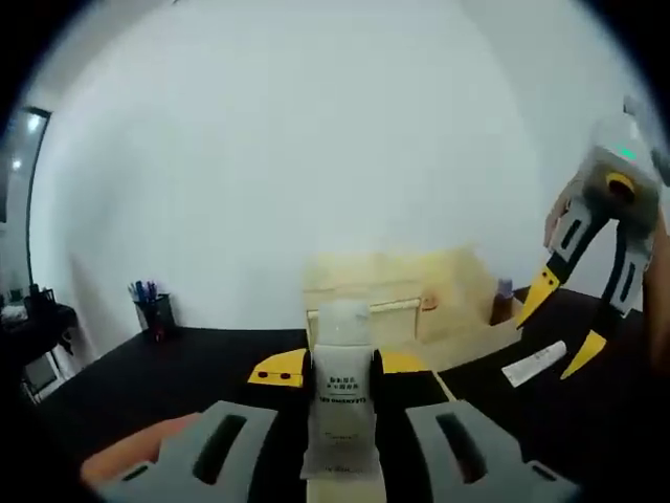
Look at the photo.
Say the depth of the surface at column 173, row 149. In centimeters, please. 38.7 cm
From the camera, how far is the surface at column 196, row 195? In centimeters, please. 40.7 cm
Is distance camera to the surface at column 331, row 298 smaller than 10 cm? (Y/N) N
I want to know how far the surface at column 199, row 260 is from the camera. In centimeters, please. 42.4 cm
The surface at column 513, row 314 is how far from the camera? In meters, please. 0.280 m
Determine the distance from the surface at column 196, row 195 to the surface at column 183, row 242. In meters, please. 0.111 m
